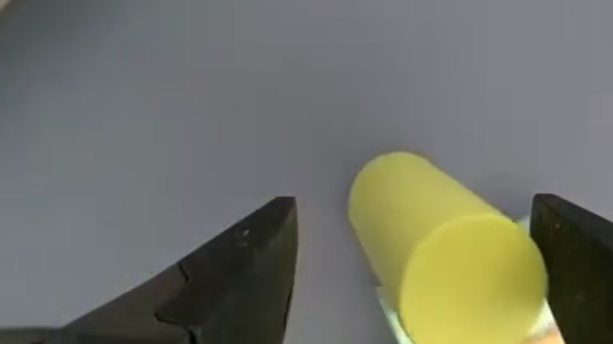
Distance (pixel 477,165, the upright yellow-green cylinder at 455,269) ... 7.6 centimetres.
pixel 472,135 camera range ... 15.7 centimetres.
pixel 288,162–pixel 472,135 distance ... 5.7 centimetres.
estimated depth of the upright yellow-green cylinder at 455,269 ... 9.1 centimetres.
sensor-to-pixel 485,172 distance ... 16.0 centimetres.
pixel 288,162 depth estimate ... 15.0 centimetres.
